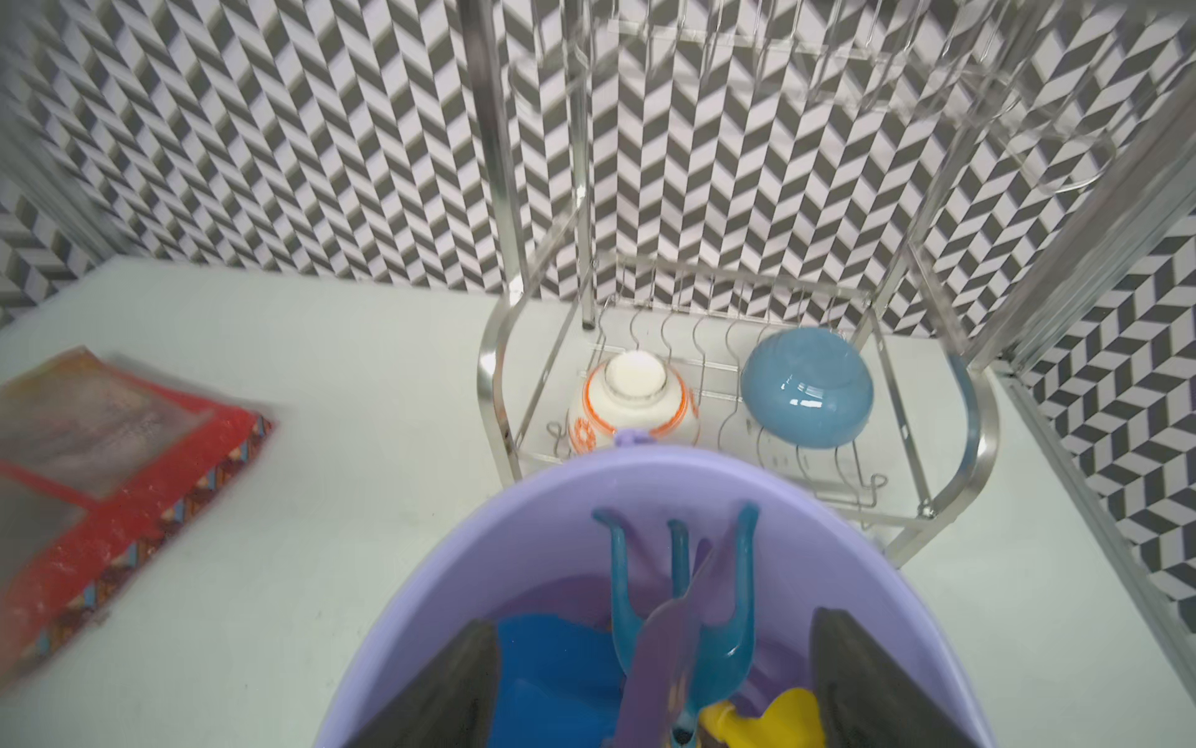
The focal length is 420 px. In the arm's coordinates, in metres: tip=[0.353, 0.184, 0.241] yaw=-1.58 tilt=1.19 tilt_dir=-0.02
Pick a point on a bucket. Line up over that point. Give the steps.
Bucket: pixel (451, 551)
Spot straight below the gripper: (616, 733)
Gap right in the image ≈ -0.061 m
Gap up in the image ≈ 0.031 m
Image right, in the arm's axes = (cos(yaw), sin(yaw)) = (cos(-1.58), sin(-1.58)) = (-0.009, -1.000)
Image up, in the arm's axes = (-sin(yaw), cos(yaw)) = (1.000, -0.009)
Move = gap right × image right + gap up × image up = -0.061 × (-0.009, -1.000) + 0.031 × (1.000, -0.009) = (0.032, 0.061) m
Goal = tip + move = (0.353, 0.184) + (0.032, 0.061) = (0.385, 0.245) m
Length of the move = √(0.032² + 0.061²) = 0.069 m
Lined up before the move (within 0.02 m)? 0.069 ≥ 0.02, so no
